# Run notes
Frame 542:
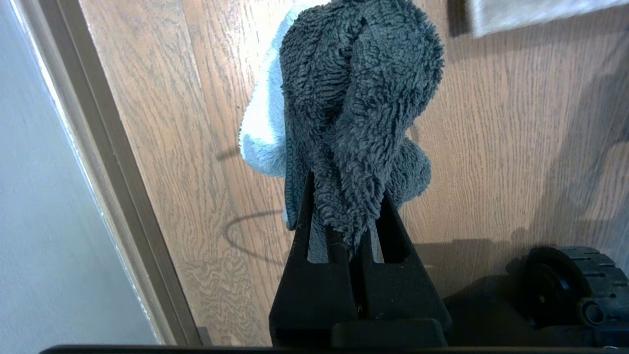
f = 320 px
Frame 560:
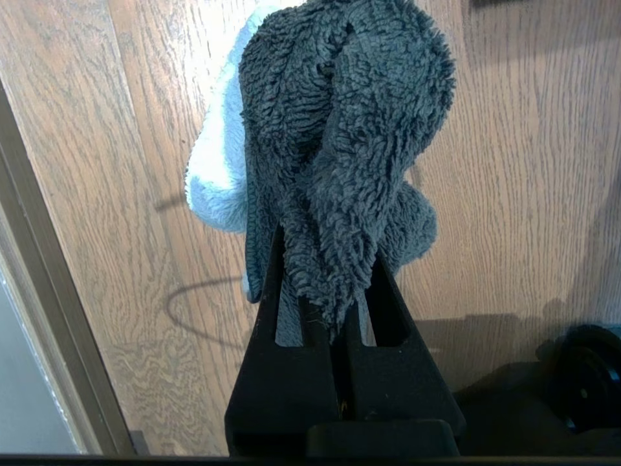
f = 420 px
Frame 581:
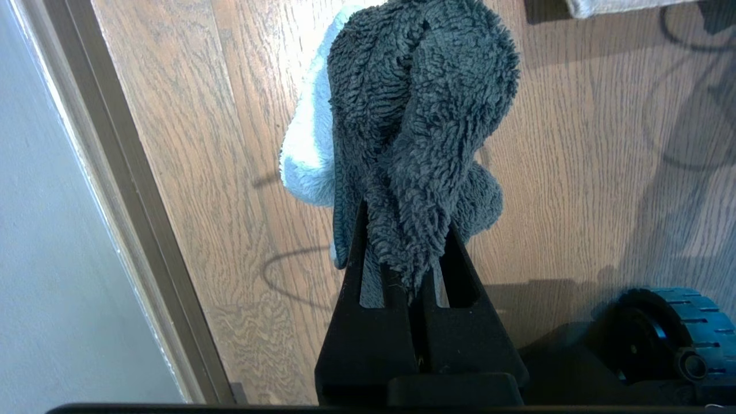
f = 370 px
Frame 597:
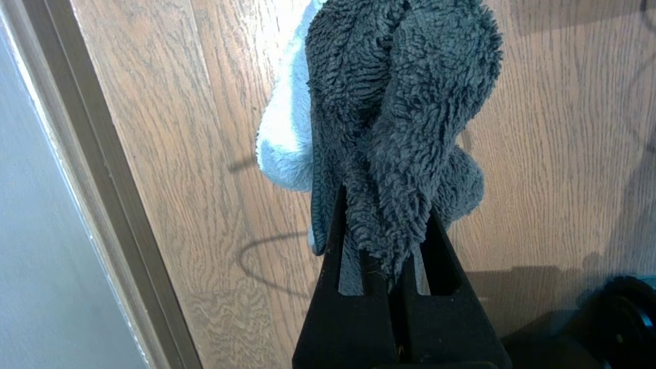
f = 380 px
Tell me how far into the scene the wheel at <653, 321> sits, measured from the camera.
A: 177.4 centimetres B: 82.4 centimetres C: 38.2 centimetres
C: 38.2 centimetres
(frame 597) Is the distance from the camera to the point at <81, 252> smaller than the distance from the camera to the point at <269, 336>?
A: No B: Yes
B: Yes
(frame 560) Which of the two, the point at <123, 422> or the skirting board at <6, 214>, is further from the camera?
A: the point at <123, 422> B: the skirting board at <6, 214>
A: the point at <123, 422>
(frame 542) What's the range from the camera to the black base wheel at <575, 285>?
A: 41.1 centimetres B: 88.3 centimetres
A: 41.1 centimetres
